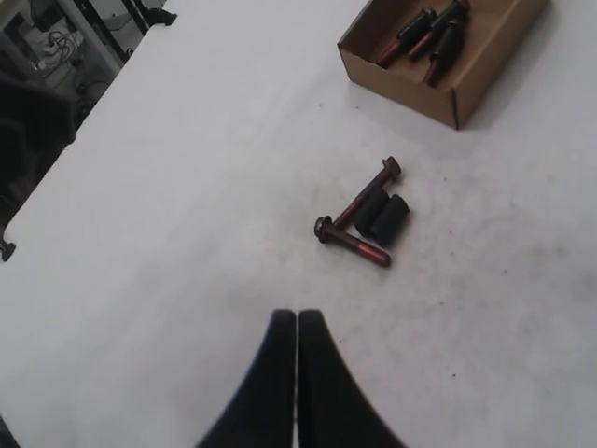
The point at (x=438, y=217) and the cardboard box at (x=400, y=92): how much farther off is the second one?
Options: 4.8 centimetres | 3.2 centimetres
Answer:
4.8 centimetres
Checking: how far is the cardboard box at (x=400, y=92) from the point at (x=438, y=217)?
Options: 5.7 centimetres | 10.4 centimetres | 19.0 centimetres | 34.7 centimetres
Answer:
10.4 centimetres
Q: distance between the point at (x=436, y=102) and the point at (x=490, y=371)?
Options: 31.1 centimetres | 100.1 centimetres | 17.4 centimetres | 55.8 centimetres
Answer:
17.4 centimetres
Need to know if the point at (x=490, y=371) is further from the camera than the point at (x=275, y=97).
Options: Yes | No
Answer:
No
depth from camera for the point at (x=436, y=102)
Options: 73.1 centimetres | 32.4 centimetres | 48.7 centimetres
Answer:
32.4 centimetres
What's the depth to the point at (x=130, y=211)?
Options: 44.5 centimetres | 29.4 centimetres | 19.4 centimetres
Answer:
44.5 centimetres
